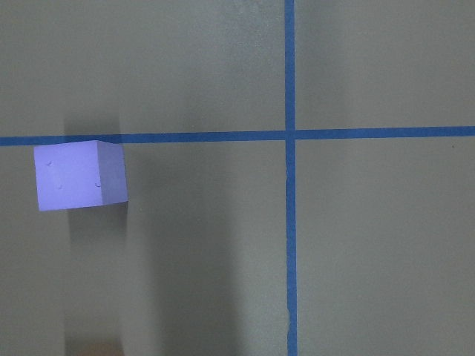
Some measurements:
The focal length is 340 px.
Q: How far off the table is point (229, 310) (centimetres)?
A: About 0.0 centimeters
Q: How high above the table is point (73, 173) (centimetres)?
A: About 6.0 centimeters
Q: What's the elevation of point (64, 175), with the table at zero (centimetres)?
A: About 6.0 centimeters
